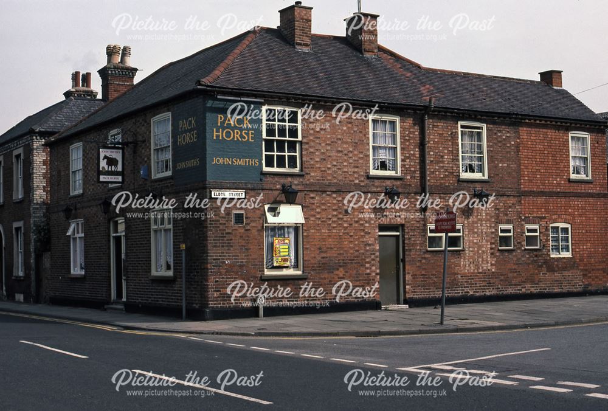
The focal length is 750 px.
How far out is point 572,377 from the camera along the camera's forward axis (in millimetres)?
11031

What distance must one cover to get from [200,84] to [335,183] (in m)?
5.12

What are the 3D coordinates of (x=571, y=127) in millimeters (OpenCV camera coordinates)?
(10094, -2922, 28297)

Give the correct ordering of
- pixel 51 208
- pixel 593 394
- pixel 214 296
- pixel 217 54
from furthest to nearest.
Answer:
pixel 51 208 → pixel 217 54 → pixel 214 296 → pixel 593 394

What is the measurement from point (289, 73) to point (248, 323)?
825 centimetres

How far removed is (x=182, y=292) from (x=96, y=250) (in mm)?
7290

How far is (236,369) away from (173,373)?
3.31 ft

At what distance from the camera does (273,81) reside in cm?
2267

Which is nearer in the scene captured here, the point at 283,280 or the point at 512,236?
the point at 283,280

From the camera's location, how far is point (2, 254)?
3716 cm

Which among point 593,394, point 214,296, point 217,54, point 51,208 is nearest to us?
point 593,394

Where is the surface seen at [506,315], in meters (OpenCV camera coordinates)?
(5.69, 3.08, 21.08)

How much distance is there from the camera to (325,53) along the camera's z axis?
85.1ft

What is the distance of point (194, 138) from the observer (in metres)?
21.7

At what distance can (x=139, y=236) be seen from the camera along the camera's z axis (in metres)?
24.5

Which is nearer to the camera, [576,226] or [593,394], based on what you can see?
[593,394]

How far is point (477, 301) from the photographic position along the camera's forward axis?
25328mm

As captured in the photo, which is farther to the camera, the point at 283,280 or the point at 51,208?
the point at 51,208

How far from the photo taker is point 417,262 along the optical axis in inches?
957

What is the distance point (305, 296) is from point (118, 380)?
11627 mm

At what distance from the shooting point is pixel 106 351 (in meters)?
14.5

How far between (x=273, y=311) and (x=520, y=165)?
1094 centimetres

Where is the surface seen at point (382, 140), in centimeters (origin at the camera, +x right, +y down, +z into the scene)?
(251, -208, 2412)
